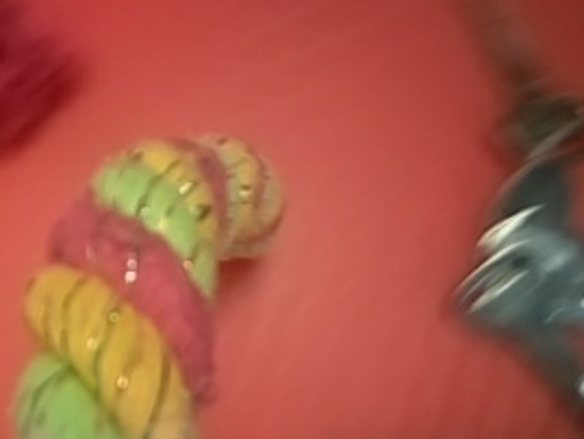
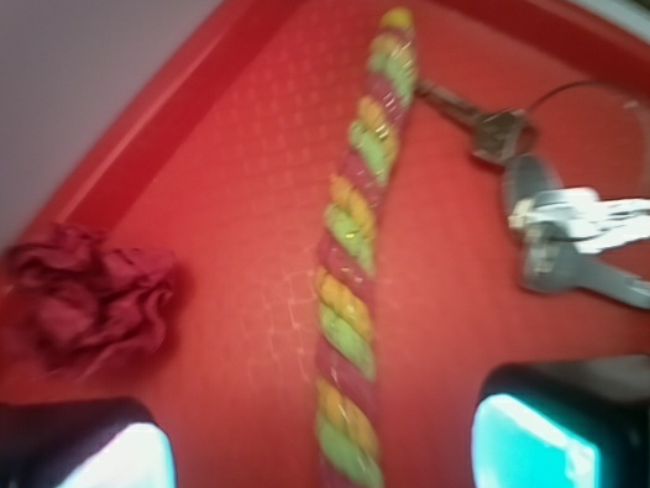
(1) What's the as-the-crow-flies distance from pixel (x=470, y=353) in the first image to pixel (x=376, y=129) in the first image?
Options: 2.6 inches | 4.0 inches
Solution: 2.6 inches
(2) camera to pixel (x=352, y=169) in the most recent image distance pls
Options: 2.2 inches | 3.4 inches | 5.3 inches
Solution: 5.3 inches
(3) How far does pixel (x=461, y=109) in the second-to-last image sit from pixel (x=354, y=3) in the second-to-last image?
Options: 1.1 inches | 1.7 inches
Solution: 1.7 inches
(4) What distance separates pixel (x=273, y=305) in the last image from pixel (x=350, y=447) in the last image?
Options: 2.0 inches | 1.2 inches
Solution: 2.0 inches
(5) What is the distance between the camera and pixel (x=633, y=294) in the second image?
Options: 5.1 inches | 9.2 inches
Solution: 5.1 inches
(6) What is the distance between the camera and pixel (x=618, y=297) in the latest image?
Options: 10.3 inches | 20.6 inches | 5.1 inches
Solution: 5.1 inches
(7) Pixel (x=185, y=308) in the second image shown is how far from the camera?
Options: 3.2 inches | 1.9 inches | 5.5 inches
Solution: 5.5 inches
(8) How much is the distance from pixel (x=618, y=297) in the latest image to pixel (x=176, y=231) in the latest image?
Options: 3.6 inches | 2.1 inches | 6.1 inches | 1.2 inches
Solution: 6.1 inches
